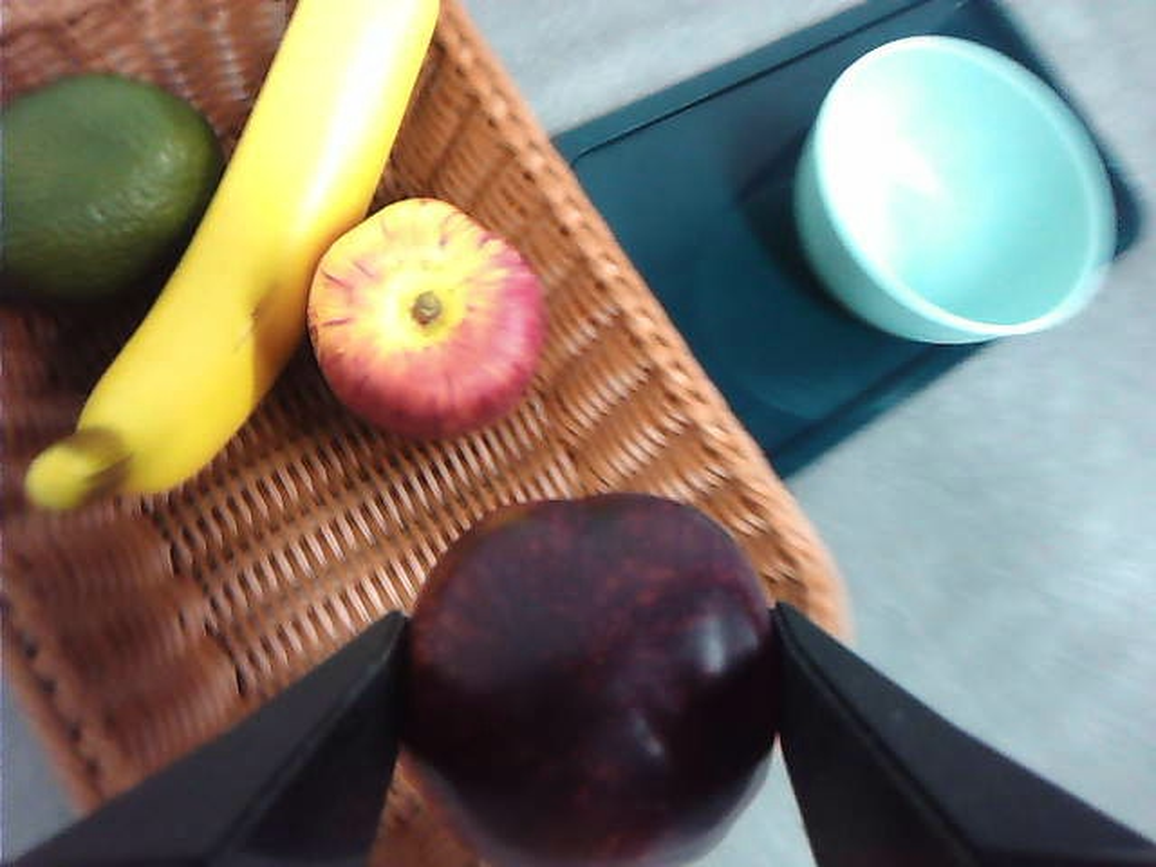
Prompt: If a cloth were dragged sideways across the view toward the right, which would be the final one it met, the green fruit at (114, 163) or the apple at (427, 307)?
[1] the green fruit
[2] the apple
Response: 2

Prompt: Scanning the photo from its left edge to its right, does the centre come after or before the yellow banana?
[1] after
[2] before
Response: 1

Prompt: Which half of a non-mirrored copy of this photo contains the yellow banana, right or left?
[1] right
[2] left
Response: 2

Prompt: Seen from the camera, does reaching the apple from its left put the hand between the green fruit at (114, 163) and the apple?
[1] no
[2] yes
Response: 2

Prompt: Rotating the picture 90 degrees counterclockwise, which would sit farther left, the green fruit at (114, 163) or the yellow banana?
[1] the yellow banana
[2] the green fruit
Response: 2

